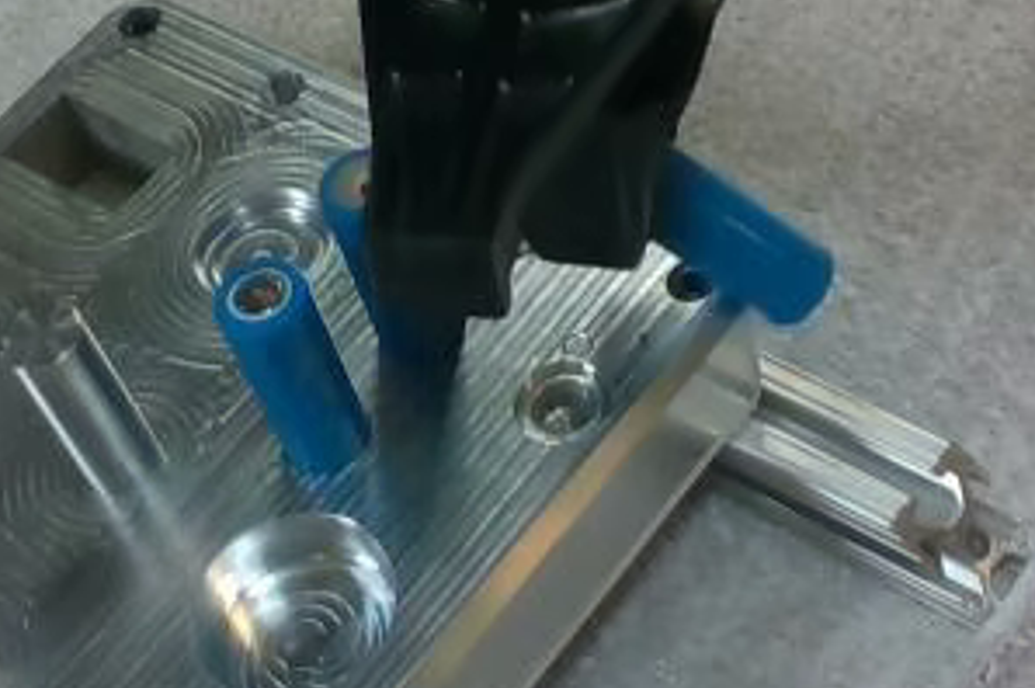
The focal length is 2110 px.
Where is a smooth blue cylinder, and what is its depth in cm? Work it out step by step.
Location: (269, 310)
Opposite edges: (250, 388), (334, 346)
Size in the image = sqrt((334 - 250)**2 + (388 - 346)**2) = 94 px
Physical size ~ 1.8 cm
Distance from the camera = focal length * physical size / size in the image = 2110 * 1.8 / 94 = 40.4 cm
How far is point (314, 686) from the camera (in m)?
0.39
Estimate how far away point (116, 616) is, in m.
0.41
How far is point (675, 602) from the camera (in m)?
0.45
